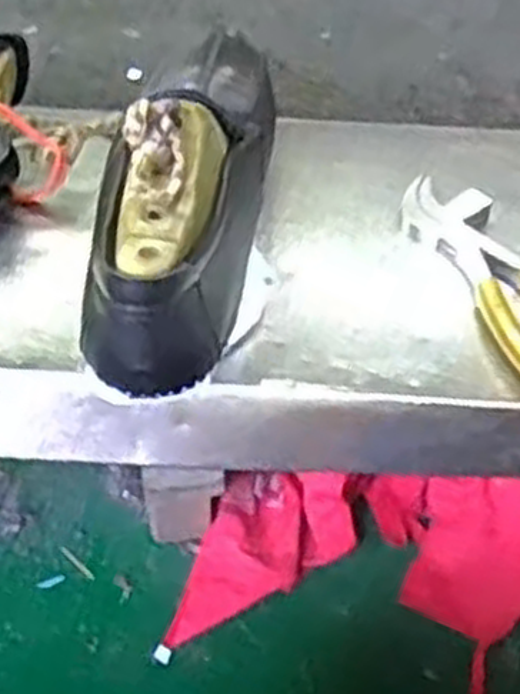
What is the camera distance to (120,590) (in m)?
1.17

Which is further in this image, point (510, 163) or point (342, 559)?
point (342, 559)

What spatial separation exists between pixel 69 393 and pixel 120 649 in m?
0.67

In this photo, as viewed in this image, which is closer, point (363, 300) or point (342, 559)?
point (363, 300)

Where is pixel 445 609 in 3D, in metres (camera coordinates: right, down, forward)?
(0.210, 0.297, 1.171)

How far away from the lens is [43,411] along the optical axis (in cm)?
53.8

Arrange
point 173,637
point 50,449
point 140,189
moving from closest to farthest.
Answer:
point 140,189
point 50,449
point 173,637

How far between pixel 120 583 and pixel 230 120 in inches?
30.19

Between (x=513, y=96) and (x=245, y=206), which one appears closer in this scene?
(x=245, y=206)

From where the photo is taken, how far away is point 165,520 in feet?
3.80

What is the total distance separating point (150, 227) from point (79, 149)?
13.6cm

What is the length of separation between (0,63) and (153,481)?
61.2 cm

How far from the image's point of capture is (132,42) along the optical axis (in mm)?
786

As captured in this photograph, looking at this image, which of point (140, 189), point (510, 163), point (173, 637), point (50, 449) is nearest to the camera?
point (140, 189)

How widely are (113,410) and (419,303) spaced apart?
6.76 inches

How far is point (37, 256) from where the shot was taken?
0.59 metres

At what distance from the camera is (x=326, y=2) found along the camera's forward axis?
0.81 meters

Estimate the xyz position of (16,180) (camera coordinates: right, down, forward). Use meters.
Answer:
(-0.136, -0.092, 0.586)

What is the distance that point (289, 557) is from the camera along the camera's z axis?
1.17 m

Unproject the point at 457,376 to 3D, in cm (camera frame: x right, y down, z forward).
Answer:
(9.9, 1.6, 53.4)

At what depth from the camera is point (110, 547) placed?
3.943 feet

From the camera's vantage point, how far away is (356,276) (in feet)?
1.90

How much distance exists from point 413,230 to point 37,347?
22.0 cm
